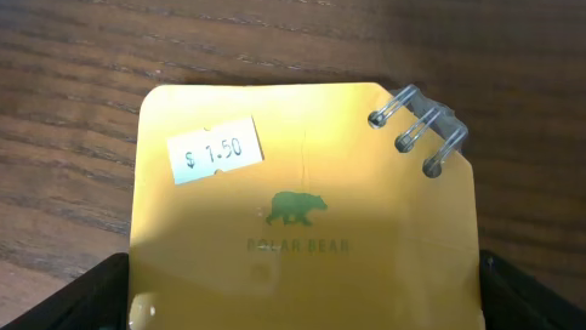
(1) Is it the spot at x=459, y=117 or the spot at x=226, y=307 that's closer to the camera?
Solution: The closer one is the spot at x=226, y=307.
(2) Distance of the spot at x=135, y=225 from the lens?
Solution: I'd say 0.085 m.
(3) How far is the spot at x=124, y=301 from where the picture was taken?
Solution: About 0.082 m from the camera.
(4) What's the z-distance of the spot at x=398, y=309 from the camera?
Solution: I'd say 0.078 m.
(5) From this vantage point, how far off is the spot at x=529, y=205?
Solution: I'd estimate 0.104 m.
(6) What's the distance between the spot at x=129, y=53 and the spot at x=124, y=301?
Solution: 0.069 m or so.
